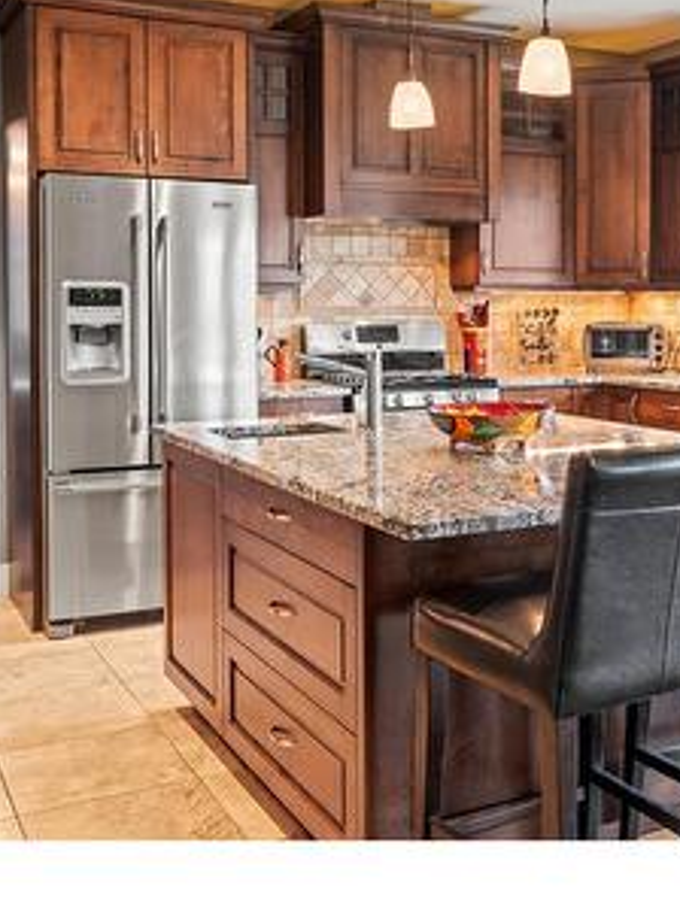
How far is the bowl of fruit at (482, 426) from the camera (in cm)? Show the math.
Endpoints: (429, 418), (550, 413)
Real span ≈ 31.8 cm
Span in pixels = √((550 − 429)² + (418 − 413)²) = 121 px
Focal length ≈ 1240 px
Depth = focal length × real span / span in pixels = 1240 × 31.8 / 121 = 325.9 cm
